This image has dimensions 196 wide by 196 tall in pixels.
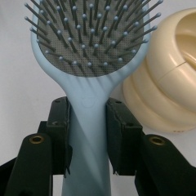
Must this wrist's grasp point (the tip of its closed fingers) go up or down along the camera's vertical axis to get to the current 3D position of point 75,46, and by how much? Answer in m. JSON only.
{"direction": "up", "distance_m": 0.029}

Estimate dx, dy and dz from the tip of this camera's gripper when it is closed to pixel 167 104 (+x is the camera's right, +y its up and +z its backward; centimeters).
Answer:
(7.2, 0.1, -6.0)

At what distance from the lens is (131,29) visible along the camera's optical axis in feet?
0.271

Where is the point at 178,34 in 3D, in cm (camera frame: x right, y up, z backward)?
(7.8, 6.3, -19.1)

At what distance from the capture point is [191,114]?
0.562 ft

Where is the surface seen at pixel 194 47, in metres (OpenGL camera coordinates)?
(0.102, 0.054, -0.209)

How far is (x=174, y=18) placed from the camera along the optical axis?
16.6 cm

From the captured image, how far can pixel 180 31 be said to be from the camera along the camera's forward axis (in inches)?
7.43

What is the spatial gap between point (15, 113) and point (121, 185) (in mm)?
143

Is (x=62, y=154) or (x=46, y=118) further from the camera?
(x=46, y=118)

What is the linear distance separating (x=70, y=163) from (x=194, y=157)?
0.191 metres

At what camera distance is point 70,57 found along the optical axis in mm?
79

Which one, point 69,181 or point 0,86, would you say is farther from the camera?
point 0,86

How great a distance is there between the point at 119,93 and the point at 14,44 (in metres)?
0.161

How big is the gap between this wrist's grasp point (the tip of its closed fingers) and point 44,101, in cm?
11.5

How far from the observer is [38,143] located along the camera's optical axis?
6.1cm

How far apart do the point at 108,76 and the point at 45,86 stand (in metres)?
0.154

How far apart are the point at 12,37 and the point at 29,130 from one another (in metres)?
0.141

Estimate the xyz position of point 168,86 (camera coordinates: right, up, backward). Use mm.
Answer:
(55, 10, -153)

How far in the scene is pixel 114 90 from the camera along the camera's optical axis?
236mm

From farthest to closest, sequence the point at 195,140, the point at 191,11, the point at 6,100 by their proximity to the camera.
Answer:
the point at 195,140 → the point at 6,100 → the point at 191,11

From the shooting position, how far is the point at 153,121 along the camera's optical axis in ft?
0.676

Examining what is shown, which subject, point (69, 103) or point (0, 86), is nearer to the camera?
point (69, 103)

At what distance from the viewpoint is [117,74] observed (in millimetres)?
85

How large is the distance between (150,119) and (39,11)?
16.2 centimetres

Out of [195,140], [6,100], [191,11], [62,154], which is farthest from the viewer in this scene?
[195,140]

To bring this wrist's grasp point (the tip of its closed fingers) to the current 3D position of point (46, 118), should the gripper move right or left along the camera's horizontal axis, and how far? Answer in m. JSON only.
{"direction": "left", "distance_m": 0.051}
